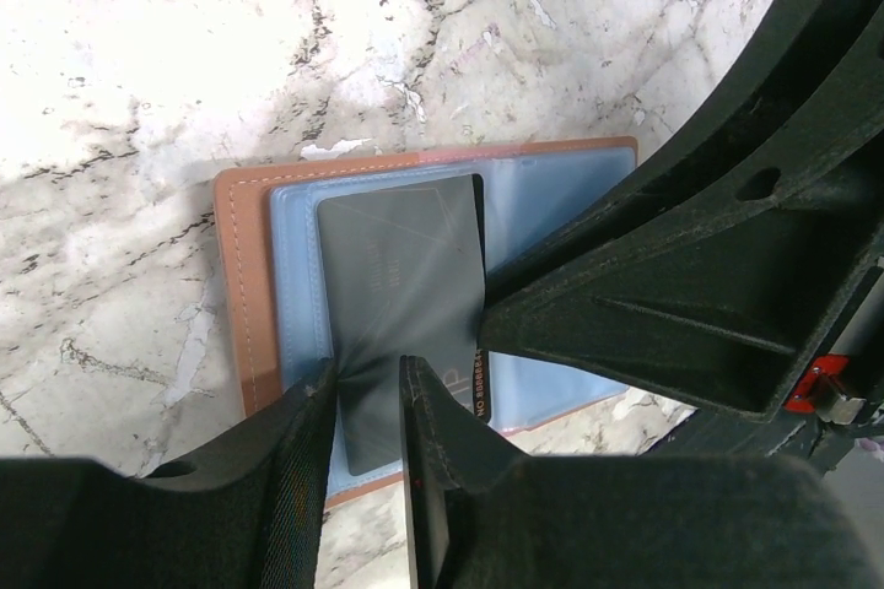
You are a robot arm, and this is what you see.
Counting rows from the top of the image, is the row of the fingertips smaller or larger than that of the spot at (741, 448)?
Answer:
Smaller
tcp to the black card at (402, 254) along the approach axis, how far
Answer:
About 1.0 inches
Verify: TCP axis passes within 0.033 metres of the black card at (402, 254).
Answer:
Yes
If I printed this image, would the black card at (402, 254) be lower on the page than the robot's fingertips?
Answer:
No
